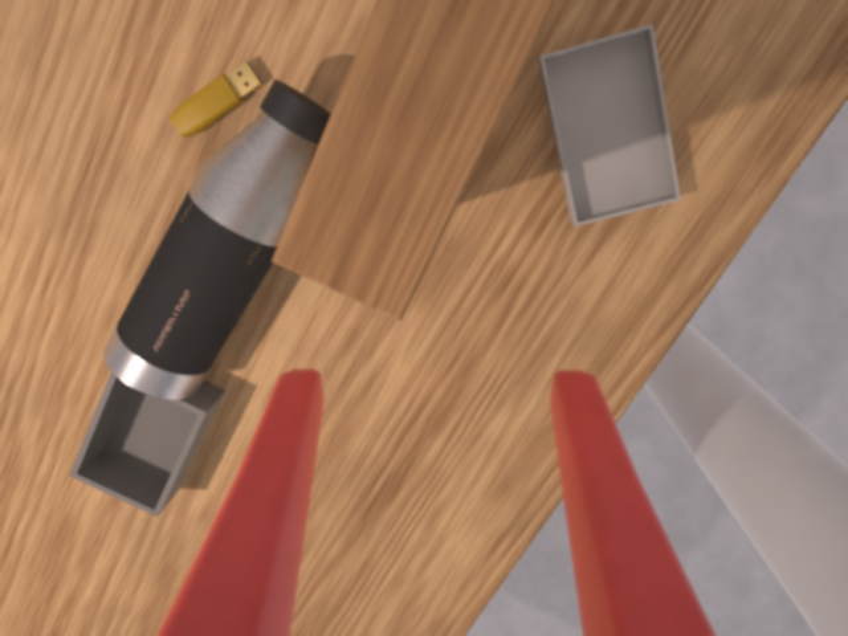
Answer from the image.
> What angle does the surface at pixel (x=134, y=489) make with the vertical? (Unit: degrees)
0
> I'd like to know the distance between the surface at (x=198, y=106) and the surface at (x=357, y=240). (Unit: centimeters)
19.8
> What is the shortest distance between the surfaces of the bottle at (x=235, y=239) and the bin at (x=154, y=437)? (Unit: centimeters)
0.5
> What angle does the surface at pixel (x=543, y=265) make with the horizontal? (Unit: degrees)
0
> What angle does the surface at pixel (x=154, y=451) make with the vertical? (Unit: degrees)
90
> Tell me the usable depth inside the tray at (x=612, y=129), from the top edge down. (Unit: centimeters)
0.9
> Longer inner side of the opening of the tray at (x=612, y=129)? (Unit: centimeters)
7.5
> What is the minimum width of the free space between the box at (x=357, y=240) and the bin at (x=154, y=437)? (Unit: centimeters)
13.7
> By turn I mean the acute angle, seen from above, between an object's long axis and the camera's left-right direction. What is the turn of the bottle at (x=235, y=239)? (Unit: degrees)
57
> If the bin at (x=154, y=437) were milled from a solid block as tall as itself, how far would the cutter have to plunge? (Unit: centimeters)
2.5
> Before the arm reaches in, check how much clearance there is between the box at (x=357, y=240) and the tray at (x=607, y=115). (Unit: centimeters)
1.4
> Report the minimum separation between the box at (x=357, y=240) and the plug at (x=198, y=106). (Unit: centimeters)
6.4
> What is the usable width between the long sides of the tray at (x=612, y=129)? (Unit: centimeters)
4.6
